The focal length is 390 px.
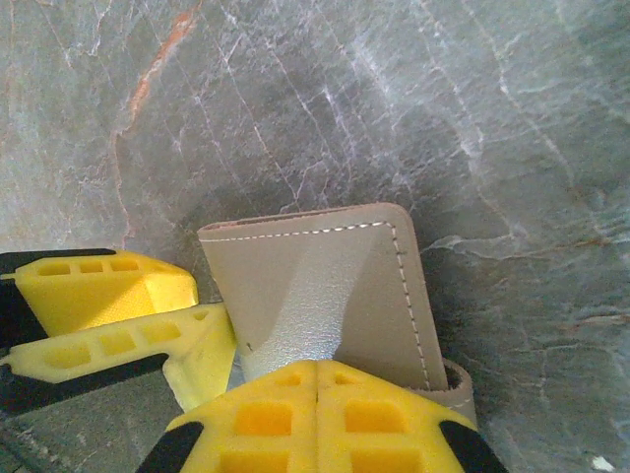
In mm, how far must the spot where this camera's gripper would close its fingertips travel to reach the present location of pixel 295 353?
13

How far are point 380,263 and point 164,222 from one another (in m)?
0.11

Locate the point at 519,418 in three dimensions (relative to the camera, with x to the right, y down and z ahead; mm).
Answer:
(47, 43, 89)

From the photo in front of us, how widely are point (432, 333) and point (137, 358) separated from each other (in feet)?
0.25

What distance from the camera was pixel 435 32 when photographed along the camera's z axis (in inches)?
2.89

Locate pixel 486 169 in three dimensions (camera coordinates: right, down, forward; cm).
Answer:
(3.3, -1.3, 7.6)

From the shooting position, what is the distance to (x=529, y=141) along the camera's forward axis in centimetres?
7.0

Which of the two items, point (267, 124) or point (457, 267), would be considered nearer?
point (457, 267)

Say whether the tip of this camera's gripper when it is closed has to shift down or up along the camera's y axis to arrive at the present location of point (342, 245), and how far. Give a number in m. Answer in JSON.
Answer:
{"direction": "up", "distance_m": 0.033}

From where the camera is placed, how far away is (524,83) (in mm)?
67

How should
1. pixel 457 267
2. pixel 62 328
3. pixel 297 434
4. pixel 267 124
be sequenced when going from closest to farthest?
pixel 297 434 → pixel 457 267 → pixel 267 124 → pixel 62 328

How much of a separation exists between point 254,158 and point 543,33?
3.04 inches

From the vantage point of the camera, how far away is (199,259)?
15.2 cm

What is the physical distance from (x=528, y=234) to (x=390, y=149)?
3.4cm

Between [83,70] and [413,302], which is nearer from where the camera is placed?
[413,302]

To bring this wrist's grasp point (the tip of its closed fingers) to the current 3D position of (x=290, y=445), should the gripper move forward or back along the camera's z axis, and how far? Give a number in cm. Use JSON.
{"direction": "back", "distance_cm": 3.5}

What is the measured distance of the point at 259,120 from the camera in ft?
0.36

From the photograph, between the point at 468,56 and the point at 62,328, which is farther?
the point at 62,328

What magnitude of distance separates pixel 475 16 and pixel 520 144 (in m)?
0.02

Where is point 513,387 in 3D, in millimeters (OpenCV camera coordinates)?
(45, 35, 88)

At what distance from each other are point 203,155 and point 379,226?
0.253ft

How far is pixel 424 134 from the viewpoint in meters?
0.08

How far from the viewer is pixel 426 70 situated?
0.08 m

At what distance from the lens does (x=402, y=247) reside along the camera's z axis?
76mm

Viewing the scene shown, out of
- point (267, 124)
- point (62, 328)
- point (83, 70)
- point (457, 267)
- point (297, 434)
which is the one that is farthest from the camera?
point (83, 70)

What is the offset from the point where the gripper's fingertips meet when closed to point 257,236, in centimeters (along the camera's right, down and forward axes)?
(-1.6, -3.4, 0.5)

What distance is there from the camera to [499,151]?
73mm
